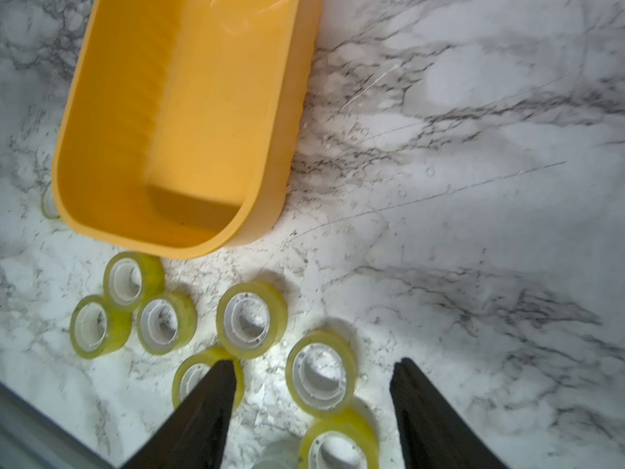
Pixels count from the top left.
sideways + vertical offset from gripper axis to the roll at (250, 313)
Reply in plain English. It's 5.0 cm to the left and 5.7 cm down in the gripper's frame.
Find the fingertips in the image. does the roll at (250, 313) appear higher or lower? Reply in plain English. In the image, the roll at (250, 313) appears higher than the fingertips.
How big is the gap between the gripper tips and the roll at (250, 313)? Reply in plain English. Around 11.9 cm to the roll at (250, 313).
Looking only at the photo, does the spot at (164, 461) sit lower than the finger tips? Yes.
